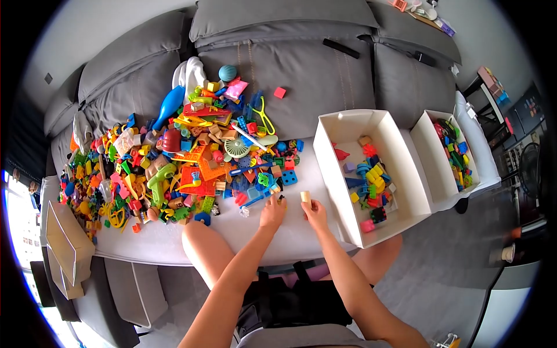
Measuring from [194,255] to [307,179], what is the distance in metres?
0.465

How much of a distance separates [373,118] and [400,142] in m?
0.137

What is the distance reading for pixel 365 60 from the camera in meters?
0.581

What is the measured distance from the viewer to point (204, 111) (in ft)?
1.652

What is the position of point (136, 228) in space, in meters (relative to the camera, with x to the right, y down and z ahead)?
(-0.588, 0.222, 0.543)

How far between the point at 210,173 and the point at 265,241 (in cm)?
29.9

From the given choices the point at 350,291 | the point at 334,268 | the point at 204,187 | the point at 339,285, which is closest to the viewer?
the point at 350,291

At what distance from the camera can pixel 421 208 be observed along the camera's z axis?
444 mm

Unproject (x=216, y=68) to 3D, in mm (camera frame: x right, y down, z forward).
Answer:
(-229, -393, 542)

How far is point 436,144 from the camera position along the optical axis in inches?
20.89

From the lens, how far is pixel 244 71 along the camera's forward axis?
0.542m

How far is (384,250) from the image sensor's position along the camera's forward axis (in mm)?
442

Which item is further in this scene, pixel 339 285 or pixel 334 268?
pixel 334 268

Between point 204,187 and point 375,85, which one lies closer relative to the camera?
point 204,187

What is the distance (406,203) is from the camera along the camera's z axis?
0.523m

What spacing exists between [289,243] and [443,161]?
726mm

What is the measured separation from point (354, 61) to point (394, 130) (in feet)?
1.041

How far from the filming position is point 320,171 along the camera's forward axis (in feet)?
2.137

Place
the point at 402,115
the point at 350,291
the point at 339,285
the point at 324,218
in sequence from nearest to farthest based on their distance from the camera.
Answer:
the point at 350,291 → the point at 339,285 → the point at 324,218 → the point at 402,115

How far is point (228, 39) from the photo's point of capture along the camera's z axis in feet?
1.683

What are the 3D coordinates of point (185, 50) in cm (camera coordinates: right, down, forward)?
(-37.5, -50.4, 51.8)

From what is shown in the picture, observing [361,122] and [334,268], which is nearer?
[334,268]

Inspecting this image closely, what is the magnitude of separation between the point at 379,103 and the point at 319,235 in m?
0.654
